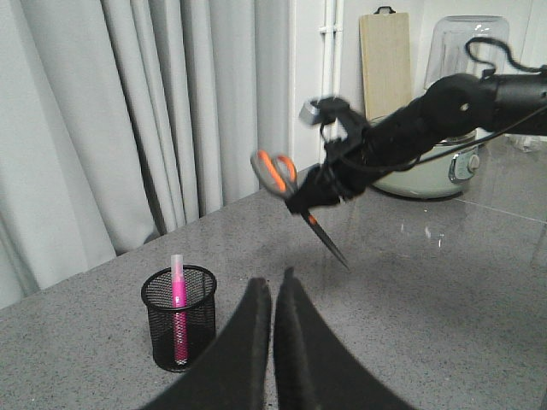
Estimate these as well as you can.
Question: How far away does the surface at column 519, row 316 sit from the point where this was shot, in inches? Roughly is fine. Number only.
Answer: 23

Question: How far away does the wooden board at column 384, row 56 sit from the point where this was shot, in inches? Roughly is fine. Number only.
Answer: 49

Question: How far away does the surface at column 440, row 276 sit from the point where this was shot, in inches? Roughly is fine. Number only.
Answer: 27

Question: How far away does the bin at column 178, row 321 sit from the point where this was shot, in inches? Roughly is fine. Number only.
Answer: 19

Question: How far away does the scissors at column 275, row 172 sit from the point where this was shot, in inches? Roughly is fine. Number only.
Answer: 21

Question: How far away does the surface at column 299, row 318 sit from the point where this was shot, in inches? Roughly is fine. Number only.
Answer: 4

